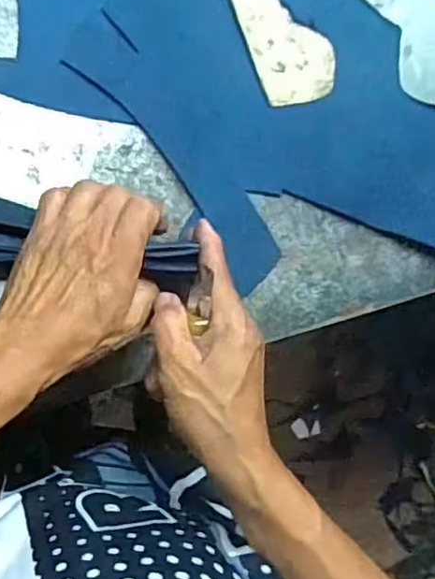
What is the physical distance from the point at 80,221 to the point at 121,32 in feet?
0.492

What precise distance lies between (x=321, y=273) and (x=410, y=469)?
116.9 cm

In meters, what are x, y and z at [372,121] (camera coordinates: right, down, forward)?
(0.112, -0.121, 0.519)

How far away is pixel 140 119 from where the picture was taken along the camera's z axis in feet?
1.569

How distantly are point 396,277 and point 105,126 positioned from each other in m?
0.240

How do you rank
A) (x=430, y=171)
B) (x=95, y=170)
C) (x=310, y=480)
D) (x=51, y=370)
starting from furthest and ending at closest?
(x=310, y=480), (x=430, y=171), (x=95, y=170), (x=51, y=370)

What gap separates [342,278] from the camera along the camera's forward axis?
0.508 m

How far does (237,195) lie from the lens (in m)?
0.492

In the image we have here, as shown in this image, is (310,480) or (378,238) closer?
(378,238)

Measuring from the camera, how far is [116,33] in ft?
1.552

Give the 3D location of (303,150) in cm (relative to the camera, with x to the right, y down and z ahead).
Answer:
(6.1, -10.0, 50.8)

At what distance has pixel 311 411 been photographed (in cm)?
145.8

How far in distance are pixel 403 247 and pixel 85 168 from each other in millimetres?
242

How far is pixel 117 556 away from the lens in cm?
33.4

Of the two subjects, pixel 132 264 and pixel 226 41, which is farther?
pixel 226 41

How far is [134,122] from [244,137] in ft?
0.263

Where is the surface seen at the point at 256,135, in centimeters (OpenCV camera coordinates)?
(2.6, -10.9, 49.8)

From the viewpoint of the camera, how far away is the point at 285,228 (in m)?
0.502

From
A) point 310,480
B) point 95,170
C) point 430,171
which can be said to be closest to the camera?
point 95,170

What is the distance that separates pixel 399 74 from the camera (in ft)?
1.704

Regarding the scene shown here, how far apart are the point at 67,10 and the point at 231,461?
0.323m

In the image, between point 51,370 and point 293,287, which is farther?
point 293,287

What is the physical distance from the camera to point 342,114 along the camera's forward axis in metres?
0.515
